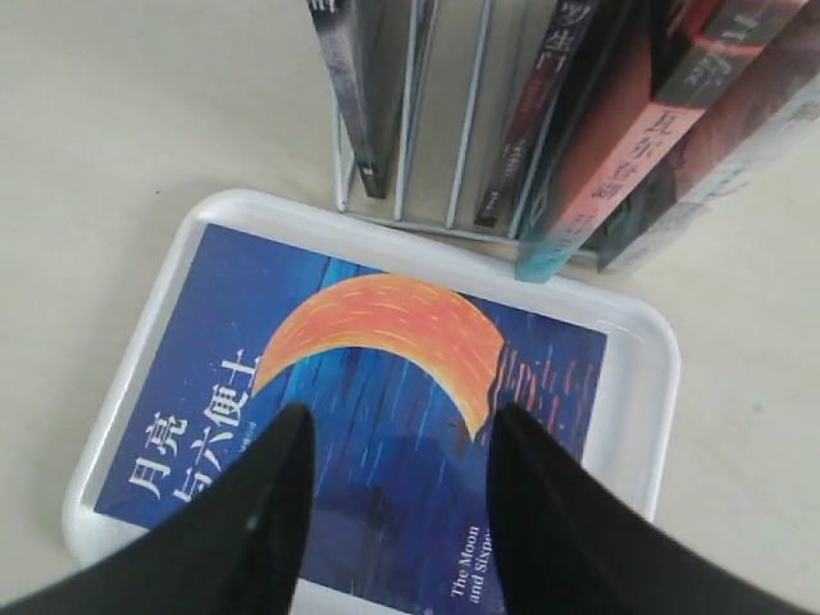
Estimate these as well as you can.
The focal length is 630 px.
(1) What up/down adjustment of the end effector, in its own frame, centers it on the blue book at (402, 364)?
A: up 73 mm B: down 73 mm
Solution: B
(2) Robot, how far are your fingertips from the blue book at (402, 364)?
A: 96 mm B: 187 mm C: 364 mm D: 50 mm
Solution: B
